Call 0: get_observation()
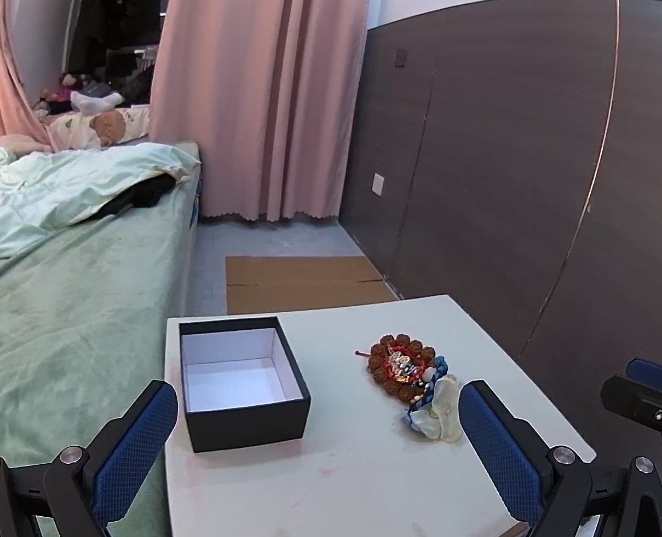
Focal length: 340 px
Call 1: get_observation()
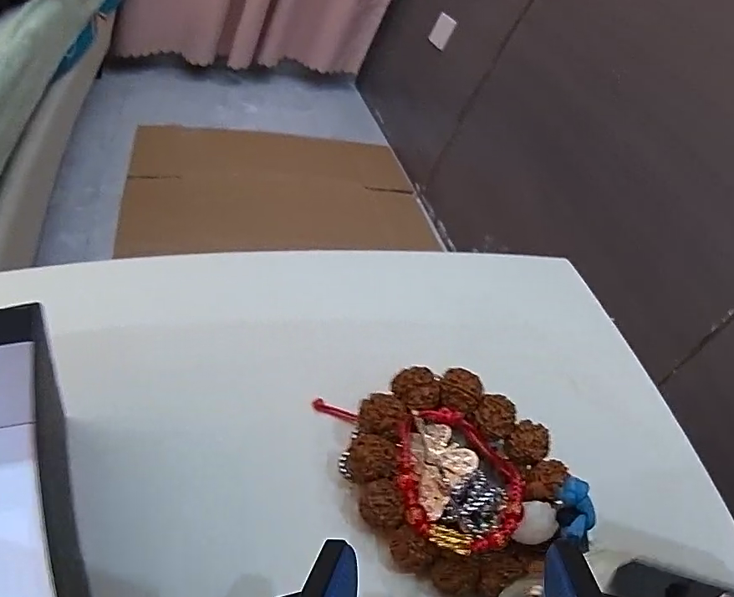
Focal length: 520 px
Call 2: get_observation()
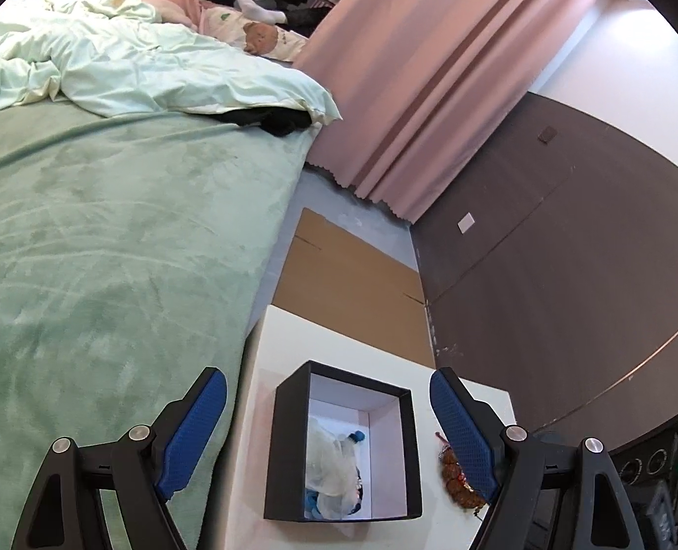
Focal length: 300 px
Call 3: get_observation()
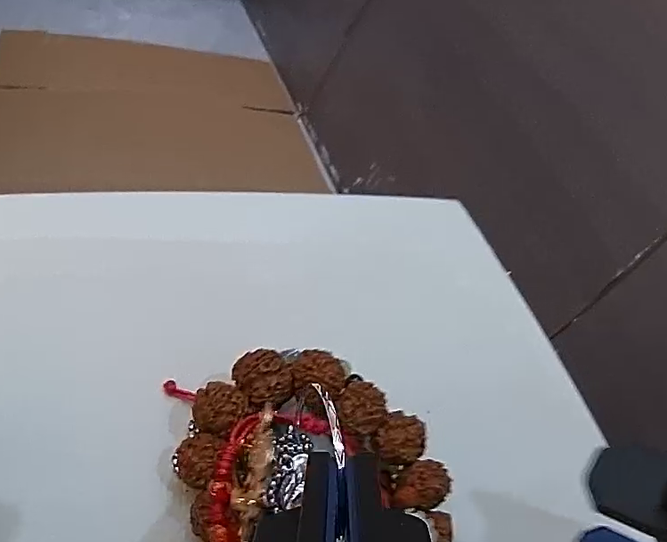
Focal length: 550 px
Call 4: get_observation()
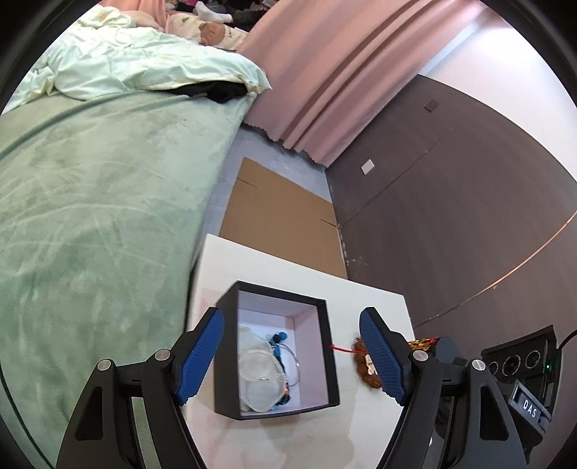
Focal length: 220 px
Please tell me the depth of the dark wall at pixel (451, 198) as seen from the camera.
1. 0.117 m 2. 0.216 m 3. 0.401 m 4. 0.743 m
4.
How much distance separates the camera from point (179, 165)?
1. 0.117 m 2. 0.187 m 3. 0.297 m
3.
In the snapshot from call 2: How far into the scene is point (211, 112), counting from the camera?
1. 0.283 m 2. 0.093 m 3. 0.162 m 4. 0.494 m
4.
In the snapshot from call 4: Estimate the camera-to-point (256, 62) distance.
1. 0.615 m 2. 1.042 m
2.
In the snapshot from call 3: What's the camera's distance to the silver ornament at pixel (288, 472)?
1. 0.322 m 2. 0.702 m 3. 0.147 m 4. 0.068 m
3.
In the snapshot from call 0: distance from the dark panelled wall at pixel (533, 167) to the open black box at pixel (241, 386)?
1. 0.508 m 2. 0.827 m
2.
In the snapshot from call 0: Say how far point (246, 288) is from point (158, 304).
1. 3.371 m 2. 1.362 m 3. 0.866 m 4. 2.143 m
3.
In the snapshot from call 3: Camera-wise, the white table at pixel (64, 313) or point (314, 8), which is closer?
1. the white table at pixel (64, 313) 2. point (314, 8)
1.
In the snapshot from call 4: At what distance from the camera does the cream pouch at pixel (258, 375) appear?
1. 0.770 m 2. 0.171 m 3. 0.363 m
2.
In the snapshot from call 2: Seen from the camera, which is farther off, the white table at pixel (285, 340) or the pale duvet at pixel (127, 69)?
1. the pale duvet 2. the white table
1.
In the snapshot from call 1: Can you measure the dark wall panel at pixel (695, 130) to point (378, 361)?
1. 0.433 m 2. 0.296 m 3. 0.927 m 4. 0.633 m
4.
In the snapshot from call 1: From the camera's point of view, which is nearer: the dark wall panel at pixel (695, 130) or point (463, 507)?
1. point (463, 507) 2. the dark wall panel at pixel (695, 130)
1.
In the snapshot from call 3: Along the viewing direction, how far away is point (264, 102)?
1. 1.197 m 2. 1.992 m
1.
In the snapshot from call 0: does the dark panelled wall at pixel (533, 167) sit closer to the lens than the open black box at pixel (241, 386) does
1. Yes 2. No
2.
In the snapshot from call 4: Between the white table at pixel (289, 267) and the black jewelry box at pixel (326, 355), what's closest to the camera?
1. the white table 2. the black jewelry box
2.
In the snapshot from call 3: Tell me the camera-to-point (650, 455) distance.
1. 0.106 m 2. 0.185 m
1.
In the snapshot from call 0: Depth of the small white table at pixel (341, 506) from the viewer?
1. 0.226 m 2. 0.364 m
1.
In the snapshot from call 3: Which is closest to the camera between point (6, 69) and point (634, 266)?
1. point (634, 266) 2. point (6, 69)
1.
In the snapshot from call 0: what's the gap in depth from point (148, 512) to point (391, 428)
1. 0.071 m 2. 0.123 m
2.
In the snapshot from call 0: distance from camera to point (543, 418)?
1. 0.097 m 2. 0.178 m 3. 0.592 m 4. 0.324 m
4.
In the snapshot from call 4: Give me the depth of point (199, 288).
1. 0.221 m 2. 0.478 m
1.
